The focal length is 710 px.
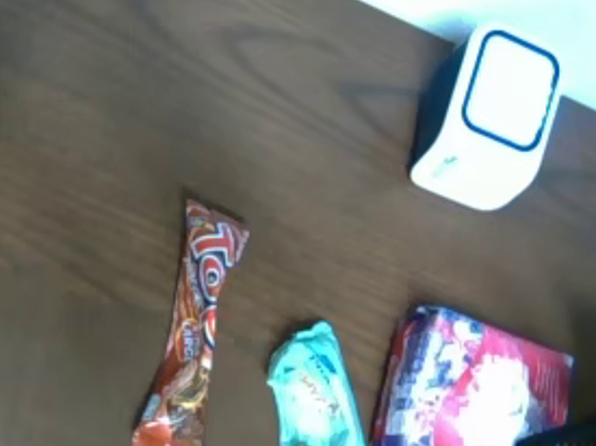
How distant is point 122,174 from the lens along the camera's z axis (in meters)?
0.500

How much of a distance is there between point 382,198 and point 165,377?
237mm

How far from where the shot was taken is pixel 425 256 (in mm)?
578

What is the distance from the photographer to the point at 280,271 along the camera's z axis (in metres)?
0.522

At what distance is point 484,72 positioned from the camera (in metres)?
0.565

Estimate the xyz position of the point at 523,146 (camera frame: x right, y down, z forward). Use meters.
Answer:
(0.169, -0.057, 0.569)

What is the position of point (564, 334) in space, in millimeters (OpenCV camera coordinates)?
(215, 92, 602)

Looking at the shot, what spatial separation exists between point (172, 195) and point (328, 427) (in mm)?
197

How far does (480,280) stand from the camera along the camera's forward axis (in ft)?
1.934

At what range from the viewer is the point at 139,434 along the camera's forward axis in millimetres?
423

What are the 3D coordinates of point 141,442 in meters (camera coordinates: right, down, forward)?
(-0.097, 0.137, 0.423)

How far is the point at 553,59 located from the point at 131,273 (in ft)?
1.196

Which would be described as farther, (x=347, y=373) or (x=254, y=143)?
(x=254, y=143)

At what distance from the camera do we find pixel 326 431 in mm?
459

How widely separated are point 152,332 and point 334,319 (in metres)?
0.138

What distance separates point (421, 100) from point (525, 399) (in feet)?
0.897

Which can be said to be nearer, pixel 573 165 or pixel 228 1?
pixel 228 1

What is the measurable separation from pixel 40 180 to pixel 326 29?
28.6cm

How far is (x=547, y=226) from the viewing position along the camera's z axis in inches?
25.12

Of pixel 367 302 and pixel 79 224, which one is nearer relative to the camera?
pixel 79 224

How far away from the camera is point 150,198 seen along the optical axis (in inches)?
19.78

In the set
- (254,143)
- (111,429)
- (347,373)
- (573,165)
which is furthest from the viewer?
(573,165)

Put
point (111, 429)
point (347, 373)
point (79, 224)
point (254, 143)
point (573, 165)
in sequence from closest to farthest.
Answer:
point (111, 429) < point (79, 224) < point (347, 373) < point (254, 143) < point (573, 165)
